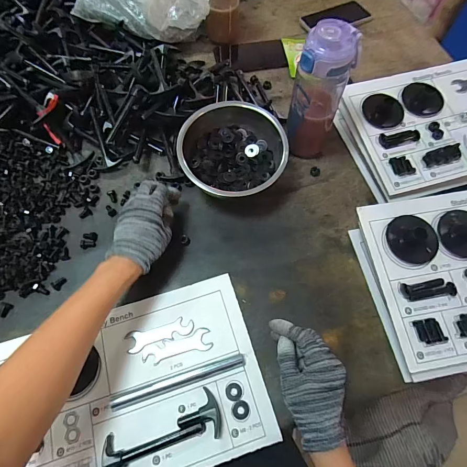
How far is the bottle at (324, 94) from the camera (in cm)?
48.8
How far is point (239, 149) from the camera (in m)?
0.481
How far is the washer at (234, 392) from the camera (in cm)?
40.7
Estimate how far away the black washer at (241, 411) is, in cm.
39.8
